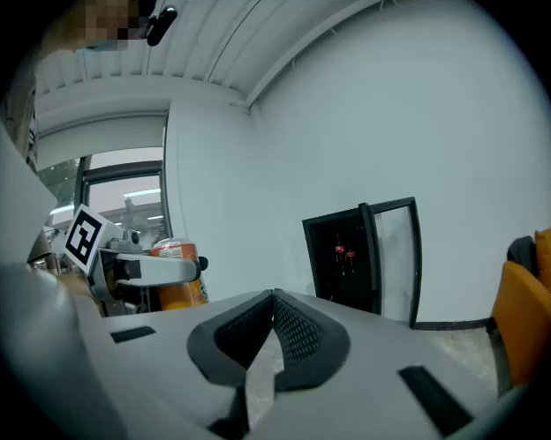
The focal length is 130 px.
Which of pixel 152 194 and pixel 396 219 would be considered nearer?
pixel 396 219

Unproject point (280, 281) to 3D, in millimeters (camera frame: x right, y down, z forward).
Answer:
(51, 644, 1316)

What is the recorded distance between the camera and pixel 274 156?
1.348 metres

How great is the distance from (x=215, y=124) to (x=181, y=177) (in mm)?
728

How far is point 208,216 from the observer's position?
102.4 cm

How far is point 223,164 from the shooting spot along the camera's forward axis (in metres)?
1.174

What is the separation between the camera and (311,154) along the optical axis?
107.8 centimetres

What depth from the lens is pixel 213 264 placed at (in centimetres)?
97.2

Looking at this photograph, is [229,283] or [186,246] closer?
[186,246]

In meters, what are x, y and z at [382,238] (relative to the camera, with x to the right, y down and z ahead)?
(0.494, 0.085, 0.516)

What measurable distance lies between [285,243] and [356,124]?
122.1 cm

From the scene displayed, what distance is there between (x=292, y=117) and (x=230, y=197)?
39.95 inches

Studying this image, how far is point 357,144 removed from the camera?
807 millimetres

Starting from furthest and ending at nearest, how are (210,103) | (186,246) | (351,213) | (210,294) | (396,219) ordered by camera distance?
1. (210,103)
2. (210,294)
3. (396,219)
4. (351,213)
5. (186,246)

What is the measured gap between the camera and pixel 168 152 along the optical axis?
34.69 inches

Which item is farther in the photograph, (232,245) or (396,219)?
(232,245)

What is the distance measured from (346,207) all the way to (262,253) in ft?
2.759

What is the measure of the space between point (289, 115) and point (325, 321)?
62.86 inches

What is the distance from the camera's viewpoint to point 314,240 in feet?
2.605

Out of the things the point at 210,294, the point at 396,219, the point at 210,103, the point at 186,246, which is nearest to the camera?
the point at 186,246

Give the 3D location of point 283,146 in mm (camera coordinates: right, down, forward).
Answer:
(77, -751, 1265)

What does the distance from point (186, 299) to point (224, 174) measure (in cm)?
122.2

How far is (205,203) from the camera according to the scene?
3.359 ft
